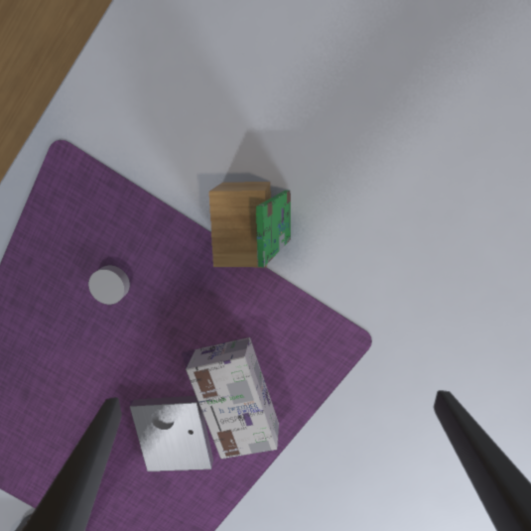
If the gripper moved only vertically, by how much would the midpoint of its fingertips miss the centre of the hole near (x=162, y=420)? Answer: 22 centimeters.
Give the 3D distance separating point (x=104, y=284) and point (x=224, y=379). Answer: 13 centimeters.
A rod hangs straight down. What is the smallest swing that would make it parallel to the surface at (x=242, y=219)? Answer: 90 deg.
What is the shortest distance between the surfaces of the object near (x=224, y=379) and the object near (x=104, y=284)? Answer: 8 centimeters.
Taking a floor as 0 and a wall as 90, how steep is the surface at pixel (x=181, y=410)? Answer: 0 deg.
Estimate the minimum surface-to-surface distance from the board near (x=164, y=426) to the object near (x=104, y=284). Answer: 11 centimeters.
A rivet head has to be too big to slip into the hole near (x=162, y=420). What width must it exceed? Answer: 2 centimeters.
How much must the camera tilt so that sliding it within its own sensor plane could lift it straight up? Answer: 72 deg.
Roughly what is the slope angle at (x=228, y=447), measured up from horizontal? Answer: 0 deg.
